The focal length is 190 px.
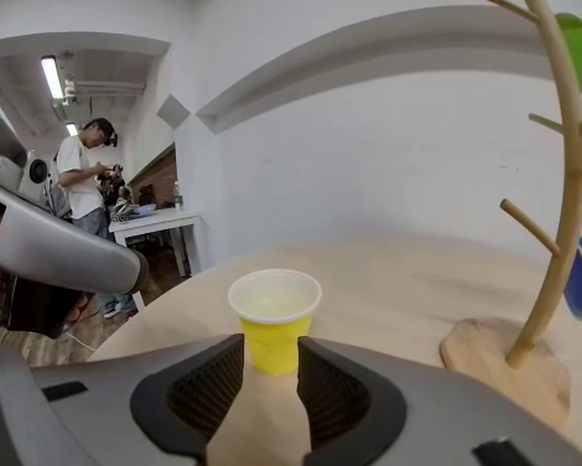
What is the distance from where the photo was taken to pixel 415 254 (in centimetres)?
42.6

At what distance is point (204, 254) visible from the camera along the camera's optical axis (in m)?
1.26

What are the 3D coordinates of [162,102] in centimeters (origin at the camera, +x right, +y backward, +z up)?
(-94.9, -106.7, 101.5)

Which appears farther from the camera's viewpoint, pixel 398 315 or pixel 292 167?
pixel 292 167

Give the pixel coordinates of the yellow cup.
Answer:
(274, 315)

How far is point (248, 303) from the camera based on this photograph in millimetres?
150

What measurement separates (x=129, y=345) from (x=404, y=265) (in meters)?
0.48

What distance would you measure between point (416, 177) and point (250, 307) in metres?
0.73

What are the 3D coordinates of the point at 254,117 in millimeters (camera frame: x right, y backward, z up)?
(-207, -1011, 699)

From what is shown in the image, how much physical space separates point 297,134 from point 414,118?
0.52 m

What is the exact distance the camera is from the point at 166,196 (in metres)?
2.32

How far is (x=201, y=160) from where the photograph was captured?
4.013 feet

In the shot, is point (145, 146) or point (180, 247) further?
point (145, 146)

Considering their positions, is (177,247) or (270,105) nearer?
(270,105)

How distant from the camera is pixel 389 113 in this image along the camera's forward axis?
61.1 cm

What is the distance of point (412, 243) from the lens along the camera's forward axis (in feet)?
1.68

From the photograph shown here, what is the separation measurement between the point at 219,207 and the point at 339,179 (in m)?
0.96

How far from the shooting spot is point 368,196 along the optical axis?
29.25 inches
